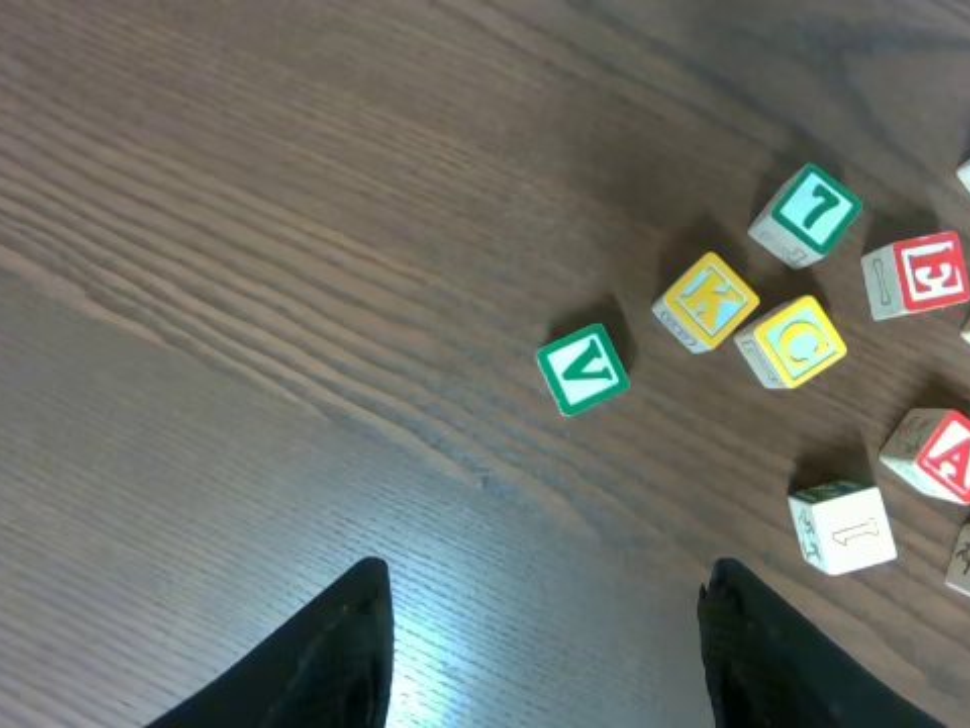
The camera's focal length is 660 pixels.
[request] Lateral shift needed to align the end effector with the yellow-faced cube located at (791, 344) (cm)? Leave out the unit. Positive means right.
[reply] 10.3
[request] What's the approach distance from the fingertips to the yellow-faced cube located at (791, 344) (cm)? Leave out the unit.
[reply] 17.6
